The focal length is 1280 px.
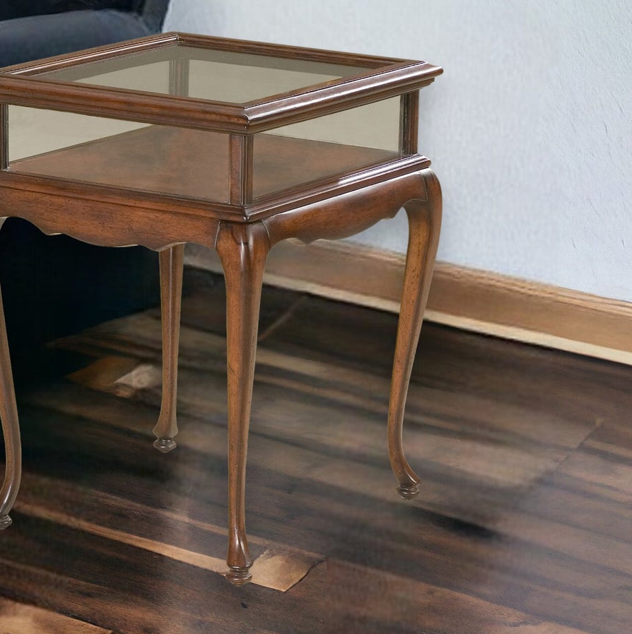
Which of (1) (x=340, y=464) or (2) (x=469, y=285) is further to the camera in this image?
(2) (x=469, y=285)

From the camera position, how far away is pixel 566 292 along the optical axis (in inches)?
84.4

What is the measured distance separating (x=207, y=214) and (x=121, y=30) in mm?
673

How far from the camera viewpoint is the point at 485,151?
2173 millimetres

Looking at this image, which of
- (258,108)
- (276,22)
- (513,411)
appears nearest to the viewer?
(258,108)

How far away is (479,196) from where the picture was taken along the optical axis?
2.20 meters

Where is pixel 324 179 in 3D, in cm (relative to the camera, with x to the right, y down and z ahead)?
(1, -15, 140)

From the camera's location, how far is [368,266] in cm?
233

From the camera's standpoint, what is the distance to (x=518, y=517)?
1638 millimetres

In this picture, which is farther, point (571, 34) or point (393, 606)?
point (571, 34)

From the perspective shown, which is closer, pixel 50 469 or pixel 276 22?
pixel 50 469

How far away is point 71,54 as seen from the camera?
1.51 metres

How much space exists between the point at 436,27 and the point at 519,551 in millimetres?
984

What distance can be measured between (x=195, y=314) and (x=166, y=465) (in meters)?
0.61

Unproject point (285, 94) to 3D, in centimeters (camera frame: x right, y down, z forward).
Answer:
(-3, -24, 136)

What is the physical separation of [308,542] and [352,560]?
0.22 ft

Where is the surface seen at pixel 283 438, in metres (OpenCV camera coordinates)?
(-0.05, 0.18, 1.84)

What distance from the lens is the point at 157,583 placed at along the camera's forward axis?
57.0 inches

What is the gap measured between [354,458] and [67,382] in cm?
50

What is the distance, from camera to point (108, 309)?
1.93 metres

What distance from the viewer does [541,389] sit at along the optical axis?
6.67 ft

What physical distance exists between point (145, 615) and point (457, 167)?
1093mm

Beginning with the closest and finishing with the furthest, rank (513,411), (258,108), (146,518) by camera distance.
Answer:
(258,108)
(146,518)
(513,411)
